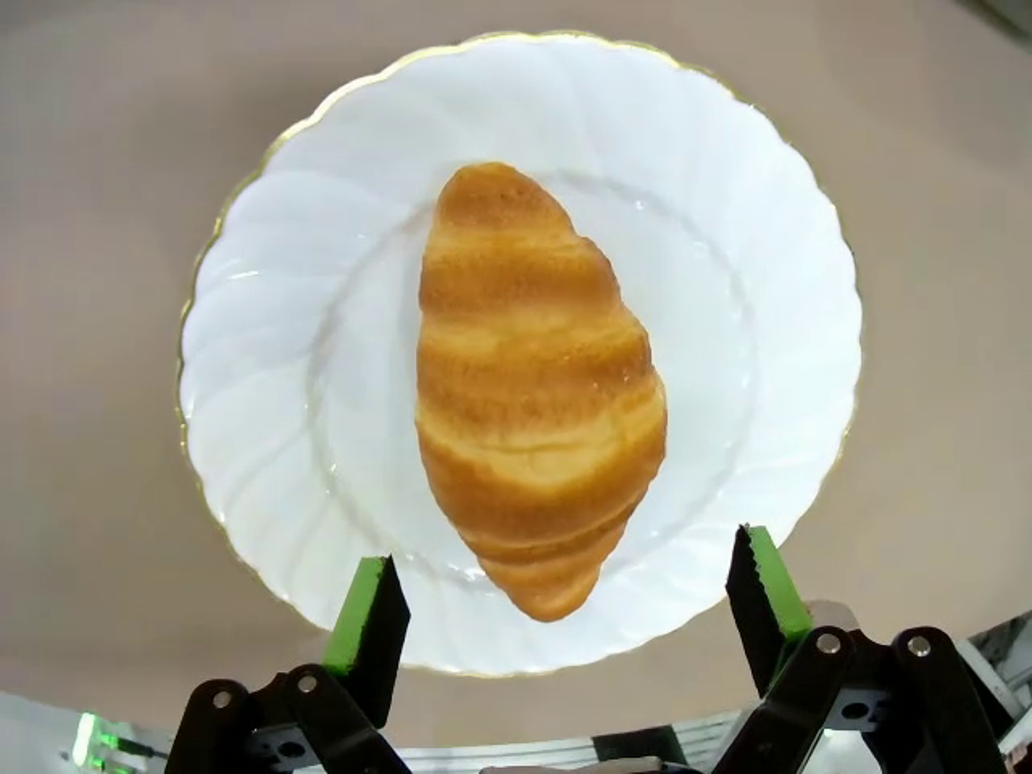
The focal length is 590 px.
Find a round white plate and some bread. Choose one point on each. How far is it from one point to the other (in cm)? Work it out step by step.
Round white plate: at (273, 307), depth: about 14.8 cm
Bread: at (539, 394), depth: about 13.3 cm
Gap in the image plane: about 7.5 cm
Depth gap = 14.8 - 13.3 = 1.5 cm
Distance = sqrt(gap in the image plane^2 + depth gap^2) = sqrt(7.5^2 + 1.5^2) = 7.6 cm
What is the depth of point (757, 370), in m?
0.182
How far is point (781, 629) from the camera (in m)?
0.098
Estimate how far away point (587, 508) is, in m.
0.146
